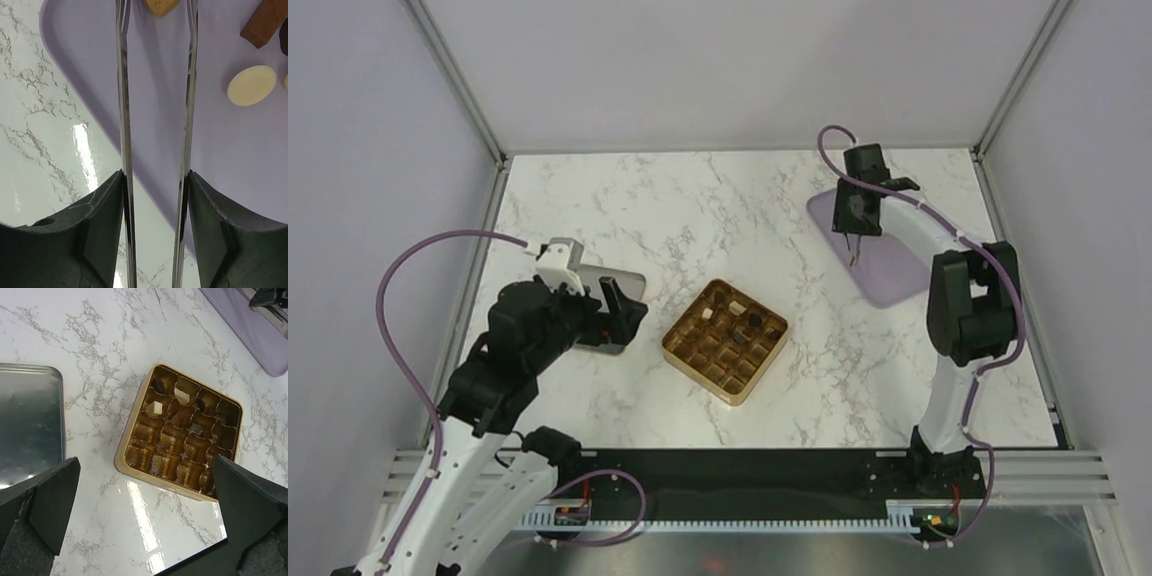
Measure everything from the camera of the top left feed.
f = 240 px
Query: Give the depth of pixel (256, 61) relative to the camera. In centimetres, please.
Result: 18.6
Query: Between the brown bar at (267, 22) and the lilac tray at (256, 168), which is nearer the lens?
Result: brown bar
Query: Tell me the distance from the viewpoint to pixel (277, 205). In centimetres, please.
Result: 21.4
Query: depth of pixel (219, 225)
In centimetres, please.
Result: 7.1
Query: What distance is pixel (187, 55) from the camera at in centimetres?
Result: 18.9
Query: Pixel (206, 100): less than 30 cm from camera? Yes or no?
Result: yes
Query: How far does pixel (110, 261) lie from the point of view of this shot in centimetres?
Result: 10.3
